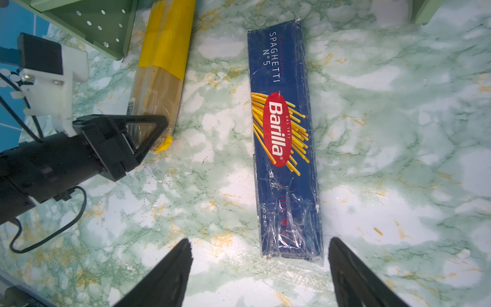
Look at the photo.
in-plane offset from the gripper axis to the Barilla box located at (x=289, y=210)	right by 3 cm and down by 5 cm
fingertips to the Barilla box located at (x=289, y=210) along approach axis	7 cm
